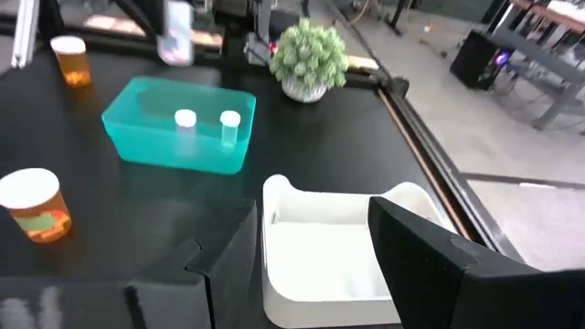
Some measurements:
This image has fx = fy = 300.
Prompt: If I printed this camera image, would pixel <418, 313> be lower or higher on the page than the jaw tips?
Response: lower

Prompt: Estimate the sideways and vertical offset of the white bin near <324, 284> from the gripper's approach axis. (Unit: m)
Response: 0.024 to the right, then 0.174 down

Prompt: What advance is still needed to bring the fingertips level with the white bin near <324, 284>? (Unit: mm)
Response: 152

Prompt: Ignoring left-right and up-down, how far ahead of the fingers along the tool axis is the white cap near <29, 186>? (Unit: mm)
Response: 153

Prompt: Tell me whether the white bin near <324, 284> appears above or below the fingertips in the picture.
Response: below

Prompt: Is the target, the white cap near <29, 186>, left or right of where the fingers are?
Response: left

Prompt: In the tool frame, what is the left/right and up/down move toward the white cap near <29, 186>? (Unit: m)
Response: 0.256 to the left, then 0.062 down

